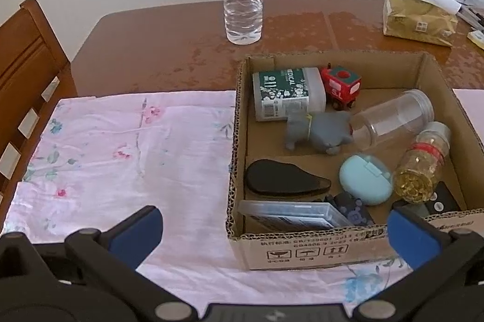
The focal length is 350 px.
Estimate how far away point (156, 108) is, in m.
0.454
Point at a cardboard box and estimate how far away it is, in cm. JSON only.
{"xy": [459, 146], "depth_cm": 35.2}
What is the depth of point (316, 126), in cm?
36.2
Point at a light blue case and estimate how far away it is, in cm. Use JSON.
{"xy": [365, 178], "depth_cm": 33.5}
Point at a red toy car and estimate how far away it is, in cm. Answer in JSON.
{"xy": [341, 85], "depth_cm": 40.3}
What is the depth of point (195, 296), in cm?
28.9
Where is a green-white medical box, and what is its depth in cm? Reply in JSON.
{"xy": [286, 93], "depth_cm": 39.2}
